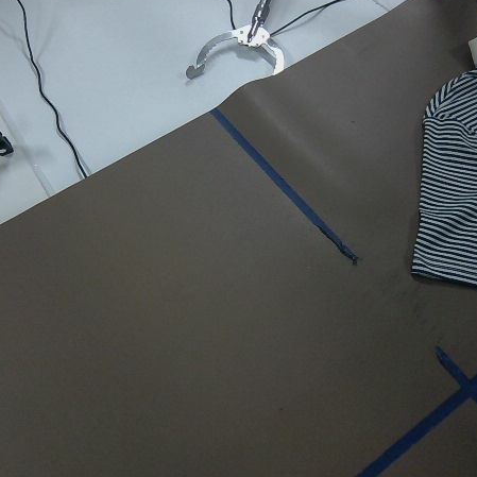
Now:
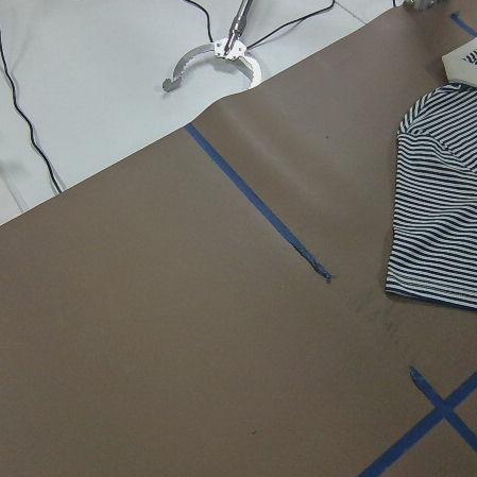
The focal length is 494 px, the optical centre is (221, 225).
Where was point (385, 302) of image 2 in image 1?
[411, 283]
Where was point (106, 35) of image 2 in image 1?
[130, 23]
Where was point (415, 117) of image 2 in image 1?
[442, 101]
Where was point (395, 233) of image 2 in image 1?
[422, 216]
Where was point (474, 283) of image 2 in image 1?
out of view
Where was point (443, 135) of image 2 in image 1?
[470, 119]
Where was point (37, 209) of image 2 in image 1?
[66, 191]
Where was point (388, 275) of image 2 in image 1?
[414, 257]
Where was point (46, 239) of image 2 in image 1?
[75, 220]
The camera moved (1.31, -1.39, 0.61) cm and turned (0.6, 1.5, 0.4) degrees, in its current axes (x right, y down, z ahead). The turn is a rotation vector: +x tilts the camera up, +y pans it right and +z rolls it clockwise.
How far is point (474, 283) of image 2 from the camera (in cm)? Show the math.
Same point in image 1: out of view, so can't triangulate
Estimated depth ~ 48.0 cm
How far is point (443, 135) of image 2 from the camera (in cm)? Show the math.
Same point in image 1: (470, 119)
Lens distortion: small
Without the rotation = (470, 119) rotated by (-0.6, -1.5, -0.4) degrees = (453, 124)
Disparity in y = 124 - 135 = -11 px
Pixels from centre = 124 - 225 = -101 px
Depth = (focal length * move down - pixels from centre * move ahead) / disparity = (494 * (-1.39) - (-101) * 0.61) / (-11) = (-686.66 - (-61.61)) / (-11) = -625.05 / (-11) = 56.8 cm
